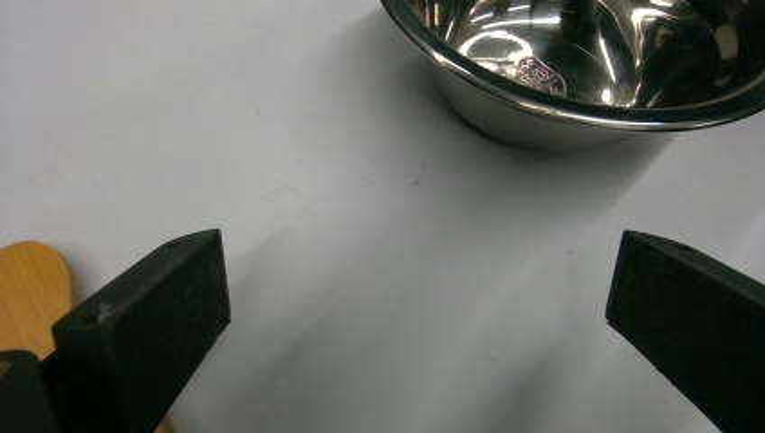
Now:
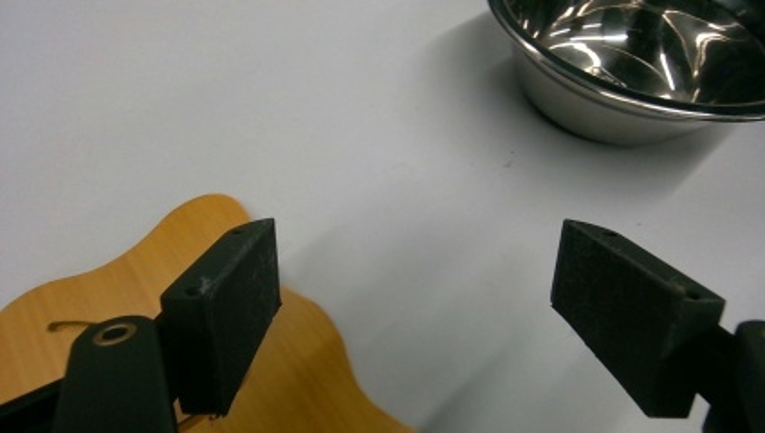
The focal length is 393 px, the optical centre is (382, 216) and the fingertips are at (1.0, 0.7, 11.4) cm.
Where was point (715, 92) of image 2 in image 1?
[658, 87]
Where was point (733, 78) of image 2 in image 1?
[678, 66]
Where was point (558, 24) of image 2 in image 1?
[478, 8]
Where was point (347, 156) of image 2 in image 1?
[218, 179]
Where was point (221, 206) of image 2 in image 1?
[31, 259]
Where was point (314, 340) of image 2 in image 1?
out of view
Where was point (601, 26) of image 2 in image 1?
[530, 7]
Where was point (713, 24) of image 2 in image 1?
[654, 2]
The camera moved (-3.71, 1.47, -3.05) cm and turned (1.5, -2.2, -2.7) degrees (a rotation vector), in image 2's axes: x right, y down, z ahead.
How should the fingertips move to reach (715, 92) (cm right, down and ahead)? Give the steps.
Match in image 1: (658, 87)
Lens distortion: small
Without the rotation = (658, 87) rotated by (-1.5, 2.2, 2.7) degrees = (685, 109)
Disparity in x = 685 - 715 = -30 px
Pixels from centre = 685 - 382 = 303 px
Depth = (focal length * move right - pixels from centre * move ahead) / disparity = (393 * (-3.71) - 303 * (-3.05)) / (-30) = (-1458.03 - (-924.15)) / (-30) = -533.88 / (-30) = 17.8 cm
Right of the camera = (x - centre x) * depth / focal length = (715 - 382) * 17.8 / 393 = 15.1 cm
Down from the camera = (y - centre y) * depth / focal length = (92 - 216) * 17.8 / 393 = -5.6 cm
Offset = (right, down, depth) - fingertips = (15.1, -5.6, 17.8) - (1.0, 0.7, 11.4) = (14.1, -6.3, 6.4) cm
Would closing now pinch that exact spot? no
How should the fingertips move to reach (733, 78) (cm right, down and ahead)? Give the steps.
Match in image 1: (678, 66)
Lens distortion: small
Without the rotation = (678, 66) rotated by (-1.5, 2.2, 2.7) degrees = (706, 88)
Disparity in x = 706 - 733 = -27 px
Pixels from centre = 706 - 382 = 324 px
Depth = (focal length * move right - pixels from centre * move ahead) / disparity = (393 * (-3.71) - 324 * (-3.05)) / (-27) = (-1458.03 - (-988.2)) / (-27) = -469.83 / (-27) = 17.4 cm
Right of the camera ~ 15.7 cm
Down from the camera ~ -6.2 cm
Offset = (right, down, depth) - fingertips = (15.7, -6.2, 17.4) - (1.0, 0.7, 11.4) = (14.7, -6.9, 6.0) cm
Would closing now pinch that exact spot? no
